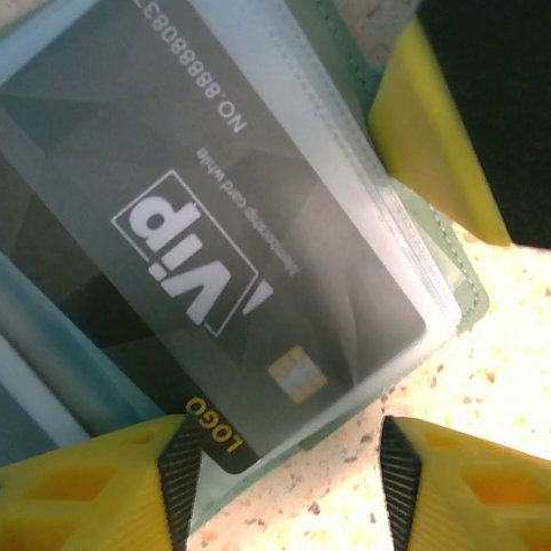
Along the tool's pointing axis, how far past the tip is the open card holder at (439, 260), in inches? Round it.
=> 1
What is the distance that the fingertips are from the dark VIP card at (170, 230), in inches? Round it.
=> 2
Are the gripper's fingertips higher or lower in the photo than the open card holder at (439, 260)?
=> lower
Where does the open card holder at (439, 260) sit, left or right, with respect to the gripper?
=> right
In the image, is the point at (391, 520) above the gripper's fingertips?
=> no
